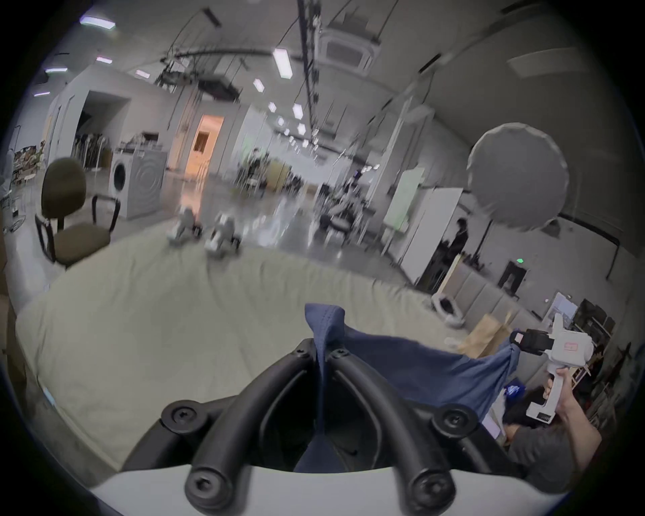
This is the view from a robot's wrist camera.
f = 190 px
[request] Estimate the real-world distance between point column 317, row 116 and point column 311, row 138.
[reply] 1.00 metres or so.
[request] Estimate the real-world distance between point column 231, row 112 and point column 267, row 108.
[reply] 1.42 metres or so.
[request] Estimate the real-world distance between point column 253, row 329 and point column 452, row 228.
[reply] 5.48 metres or so.
